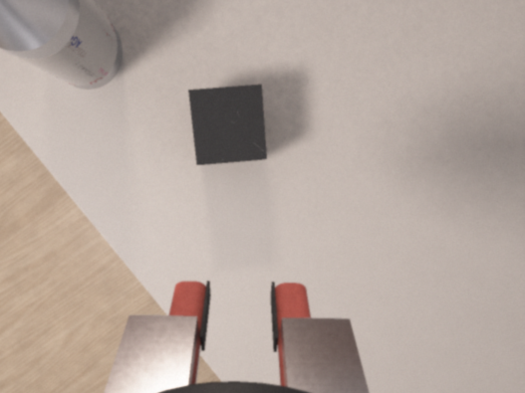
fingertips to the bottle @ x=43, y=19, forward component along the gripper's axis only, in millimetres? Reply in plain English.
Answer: Measured along the approach axis, the fingertips are short of the bottle @ x=43, y=19 by 126mm.
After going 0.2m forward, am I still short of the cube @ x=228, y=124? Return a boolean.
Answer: False
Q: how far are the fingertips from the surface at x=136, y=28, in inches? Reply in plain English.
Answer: Measured from the fingertips, the surface at x=136, y=28 is 10.3in away.
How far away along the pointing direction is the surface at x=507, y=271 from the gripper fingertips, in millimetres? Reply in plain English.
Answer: The axial distance from the jaws to the surface at x=507, y=271 is 155mm.
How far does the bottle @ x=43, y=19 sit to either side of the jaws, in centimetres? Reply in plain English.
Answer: The lateral shift required before the jaws line up with the bottle @ x=43, y=19 is 10.9cm left.
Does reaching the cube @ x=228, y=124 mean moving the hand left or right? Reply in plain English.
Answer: Relative to the gripper, the cube @ x=228, y=124 is on the left.
